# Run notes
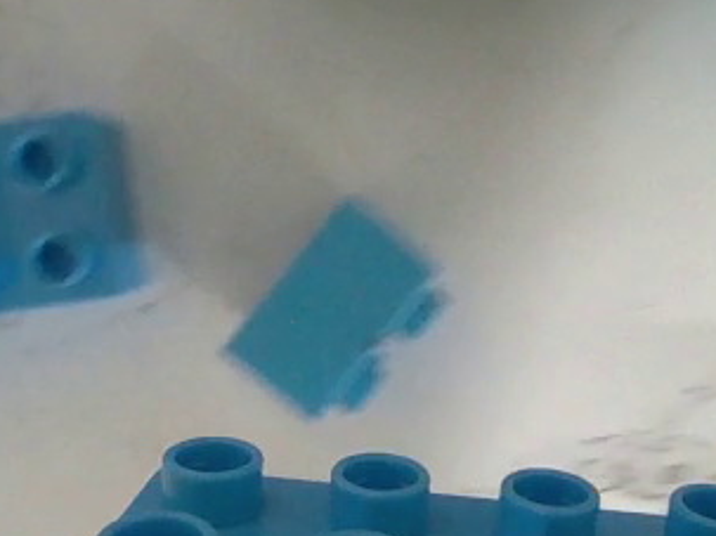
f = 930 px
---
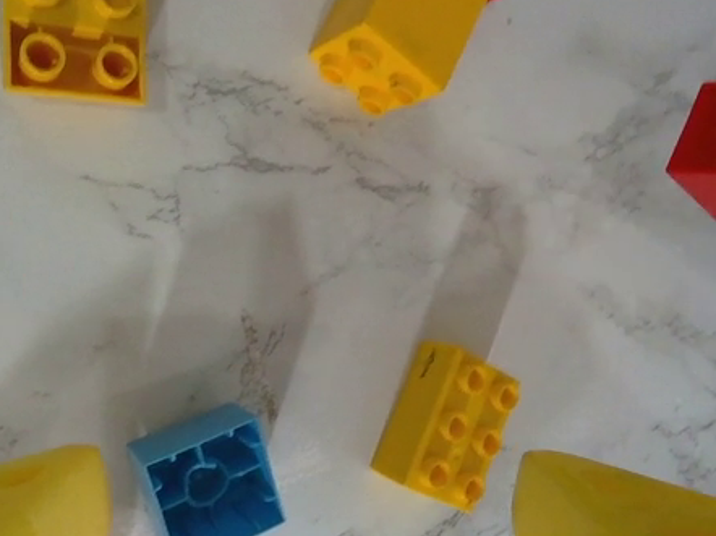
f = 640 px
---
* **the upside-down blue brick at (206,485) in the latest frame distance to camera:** 0.17 metres.
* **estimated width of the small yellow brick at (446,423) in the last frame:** 0.04 metres.
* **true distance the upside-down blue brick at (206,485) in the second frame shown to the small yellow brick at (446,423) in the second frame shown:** 0.08 metres.
